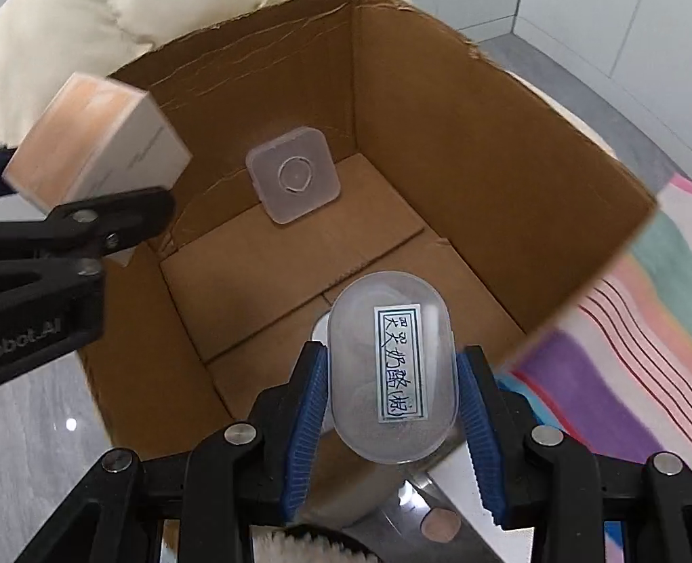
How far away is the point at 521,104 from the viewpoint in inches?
8.89

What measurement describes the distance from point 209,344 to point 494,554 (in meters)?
0.311

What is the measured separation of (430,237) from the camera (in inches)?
16.64

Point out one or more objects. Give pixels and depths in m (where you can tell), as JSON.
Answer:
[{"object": "square clear tub", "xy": [293, 174]}, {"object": "cardboard box", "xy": [454, 147], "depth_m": 0.315}, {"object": "clear oval case", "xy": [393, 371]}]

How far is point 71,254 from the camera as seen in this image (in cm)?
9.7

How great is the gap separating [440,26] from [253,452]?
28.4 cm

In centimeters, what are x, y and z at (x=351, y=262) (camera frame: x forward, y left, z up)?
(41.6, -0.5, 1.9)

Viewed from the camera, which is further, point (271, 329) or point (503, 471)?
point (271, 329)

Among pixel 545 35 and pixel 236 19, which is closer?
pixel 236 19

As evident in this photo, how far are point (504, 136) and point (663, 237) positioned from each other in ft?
0.801

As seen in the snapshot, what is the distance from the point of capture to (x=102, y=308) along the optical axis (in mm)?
88

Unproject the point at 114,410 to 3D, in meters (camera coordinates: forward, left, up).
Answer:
(0.155, 0.100, -0.056)

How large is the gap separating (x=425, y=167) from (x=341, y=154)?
13.1 centimetres

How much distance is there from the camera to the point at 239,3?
395 mm

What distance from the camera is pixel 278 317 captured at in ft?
1.297

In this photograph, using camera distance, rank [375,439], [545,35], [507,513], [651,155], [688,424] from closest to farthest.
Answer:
[507,513]
[375,439]
[688,424]
[651,155]
[545,35]

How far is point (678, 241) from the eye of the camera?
342 mm

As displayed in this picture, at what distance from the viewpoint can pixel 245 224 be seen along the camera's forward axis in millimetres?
445
